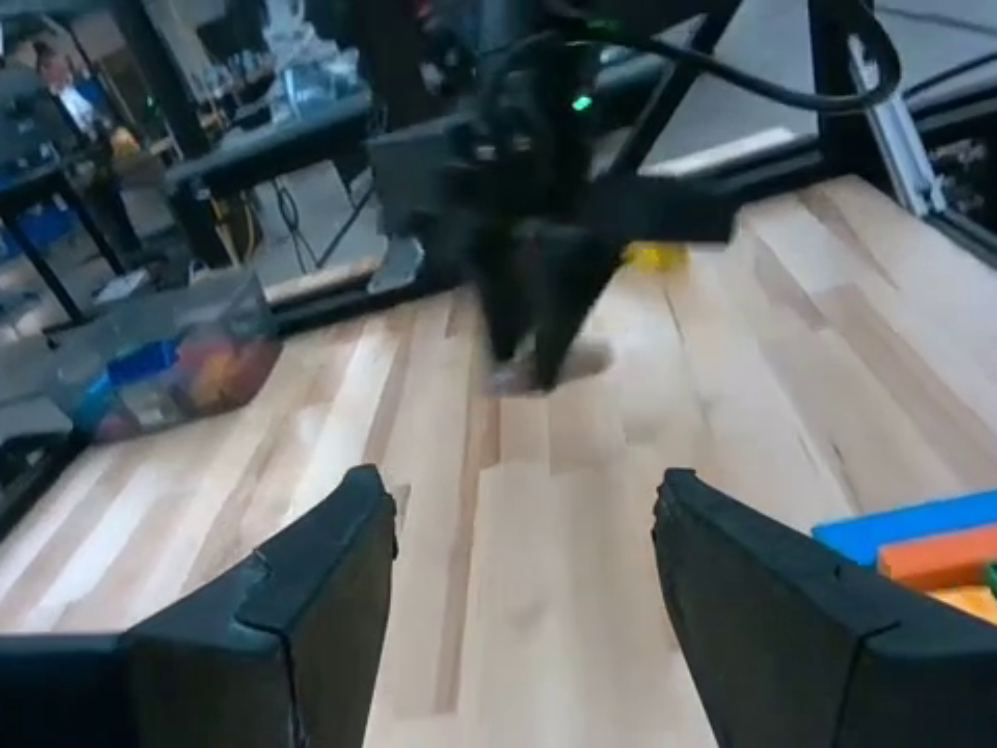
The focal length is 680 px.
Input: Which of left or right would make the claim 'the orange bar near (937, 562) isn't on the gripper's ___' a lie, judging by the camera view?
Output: right
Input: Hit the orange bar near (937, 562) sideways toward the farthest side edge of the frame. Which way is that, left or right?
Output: left
